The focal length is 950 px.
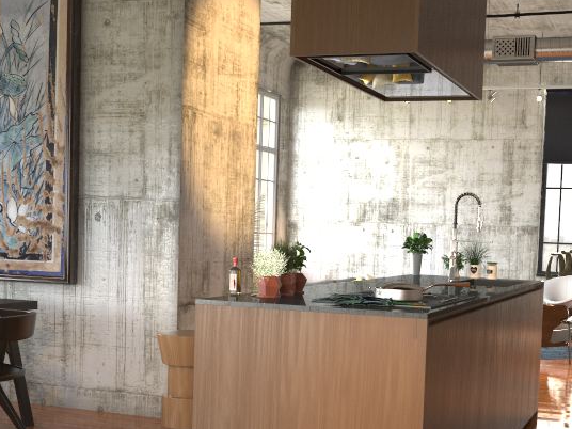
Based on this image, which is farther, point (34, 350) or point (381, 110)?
point (381, 110)

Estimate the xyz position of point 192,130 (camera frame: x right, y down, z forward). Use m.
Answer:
(-0.79, -0.70, 8.18)

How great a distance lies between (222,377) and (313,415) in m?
0.53

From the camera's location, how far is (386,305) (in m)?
4.82

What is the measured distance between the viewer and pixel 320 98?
768 inches

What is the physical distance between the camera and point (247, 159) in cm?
919

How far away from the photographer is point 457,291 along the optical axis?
633 centimetres

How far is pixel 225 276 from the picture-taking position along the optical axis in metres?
8.81

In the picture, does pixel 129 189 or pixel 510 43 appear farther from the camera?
pixel 510 43

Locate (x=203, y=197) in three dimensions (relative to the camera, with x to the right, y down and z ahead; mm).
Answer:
(-721, -139, 8374)

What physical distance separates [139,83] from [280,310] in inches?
155

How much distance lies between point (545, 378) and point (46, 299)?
19.2 feet

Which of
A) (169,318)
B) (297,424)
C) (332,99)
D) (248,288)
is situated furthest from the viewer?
(332,99)

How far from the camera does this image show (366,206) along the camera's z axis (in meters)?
19.1

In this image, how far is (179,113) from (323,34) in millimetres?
3398

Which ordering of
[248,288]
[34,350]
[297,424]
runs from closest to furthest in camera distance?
[297,424] < [34,350] < [248,288]

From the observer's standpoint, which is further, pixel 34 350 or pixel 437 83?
pixel 34 350

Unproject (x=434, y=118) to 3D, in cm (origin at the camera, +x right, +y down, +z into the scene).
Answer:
(291, -185, 1857)

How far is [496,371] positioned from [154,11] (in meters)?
4.14

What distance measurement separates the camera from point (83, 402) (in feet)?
27.3

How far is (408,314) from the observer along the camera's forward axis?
178 inches

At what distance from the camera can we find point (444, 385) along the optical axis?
16.0 ft

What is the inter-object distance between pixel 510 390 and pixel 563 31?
11.2 m
